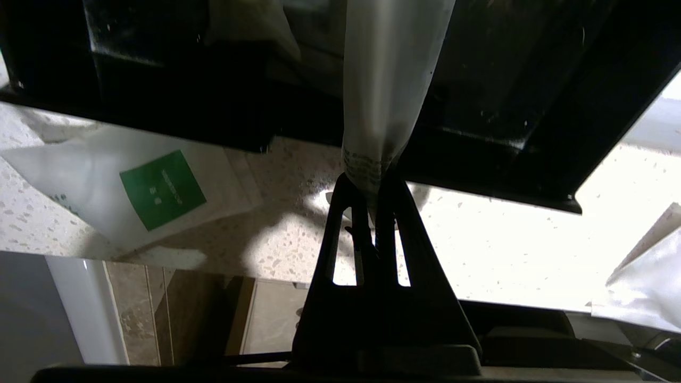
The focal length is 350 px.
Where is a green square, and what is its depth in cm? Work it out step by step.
Location: (164, 193)
Edges: (131, 203), (192, 173)
Span in pixels = sqrt((192 - 131)**2 + (203 - 173)**2) = 68 px
True span ~ 2.8 cm
Depth = focal length * true span / span in pixels = 350 * 2.8 / 68 = 14.4 cm
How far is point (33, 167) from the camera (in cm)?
13.9
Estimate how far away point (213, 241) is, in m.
0.201
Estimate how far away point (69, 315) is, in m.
0.581
